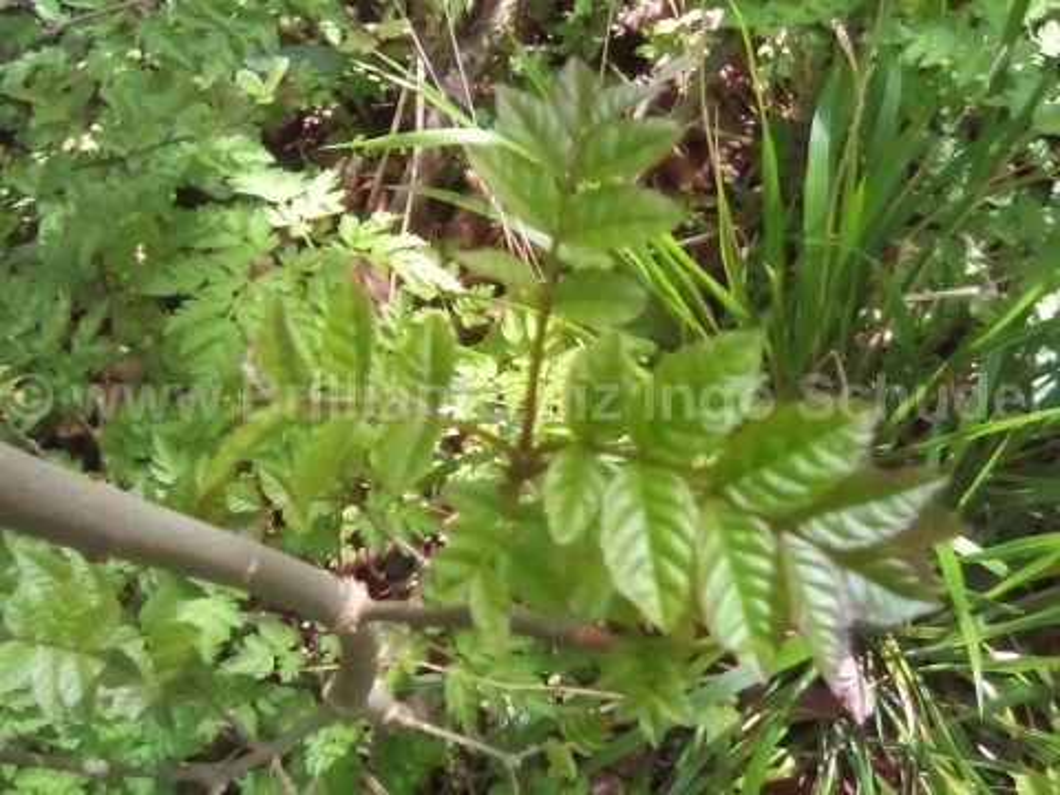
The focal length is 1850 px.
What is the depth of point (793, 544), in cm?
49.0
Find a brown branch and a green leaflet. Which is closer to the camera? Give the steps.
Brown branch: pixel (517, 623), depth ≈ 63.9 cm
Green leaflet: pixel (740, 586), depth ≈ 48.7 cm
Comparison: 48.7 < 63.9
Closer to the camera: green leaflet
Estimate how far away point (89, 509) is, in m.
0.52
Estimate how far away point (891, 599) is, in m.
0.48
